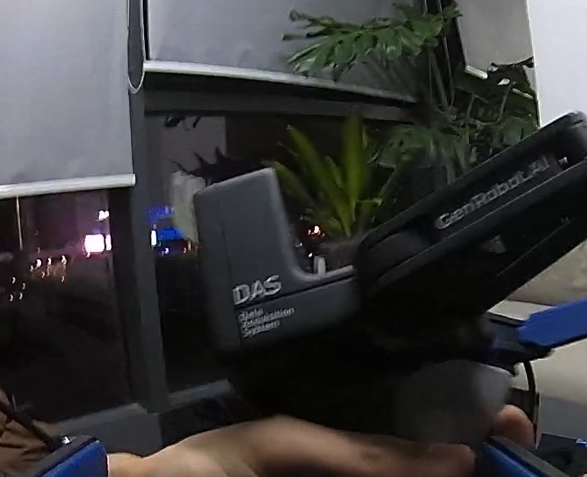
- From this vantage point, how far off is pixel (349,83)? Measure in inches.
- 94.7in.
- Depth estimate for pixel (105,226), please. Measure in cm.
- 190.8cm.
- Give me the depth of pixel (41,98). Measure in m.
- 1.674m.
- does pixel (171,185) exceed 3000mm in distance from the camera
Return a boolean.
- False
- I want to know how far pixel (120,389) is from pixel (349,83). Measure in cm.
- 155.2cm.
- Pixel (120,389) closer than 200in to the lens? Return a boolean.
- True
